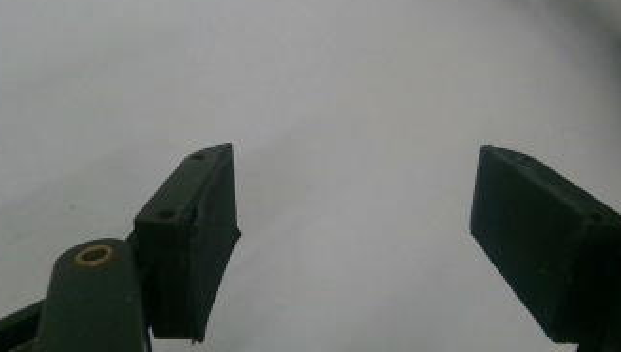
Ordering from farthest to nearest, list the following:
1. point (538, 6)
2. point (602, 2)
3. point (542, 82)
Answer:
point (602, 2) > point (538, 6) > point (542, 82)

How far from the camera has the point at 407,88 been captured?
0.233 m

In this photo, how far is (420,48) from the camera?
0.253m

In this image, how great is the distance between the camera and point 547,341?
0.193 m

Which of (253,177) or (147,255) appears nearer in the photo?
(147,255)

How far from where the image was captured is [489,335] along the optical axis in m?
0.183

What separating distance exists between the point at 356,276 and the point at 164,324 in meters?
0.108

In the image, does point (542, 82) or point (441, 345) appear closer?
point (441, 345)

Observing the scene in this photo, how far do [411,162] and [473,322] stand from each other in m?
0.080

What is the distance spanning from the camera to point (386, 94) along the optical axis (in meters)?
0.226

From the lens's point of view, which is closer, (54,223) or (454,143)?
(54,223)

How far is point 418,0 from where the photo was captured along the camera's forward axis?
27.4cm

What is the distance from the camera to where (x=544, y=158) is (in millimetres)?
249

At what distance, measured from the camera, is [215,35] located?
0.202 meters

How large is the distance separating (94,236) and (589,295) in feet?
0.476

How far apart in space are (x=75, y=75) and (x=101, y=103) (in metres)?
0.017

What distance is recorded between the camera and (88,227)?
146mm

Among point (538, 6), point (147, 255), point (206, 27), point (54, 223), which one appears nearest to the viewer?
point (147, 255)

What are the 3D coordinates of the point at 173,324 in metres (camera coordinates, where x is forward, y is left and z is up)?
(0.076, 0.025, -0.027)

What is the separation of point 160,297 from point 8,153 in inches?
4.42

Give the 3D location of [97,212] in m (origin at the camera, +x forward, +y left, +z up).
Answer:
(0.149, 0.077, -0.013)

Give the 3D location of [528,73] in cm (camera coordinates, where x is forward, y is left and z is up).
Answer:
(28.2, -15.1, 7.1)

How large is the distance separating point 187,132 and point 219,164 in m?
0.086
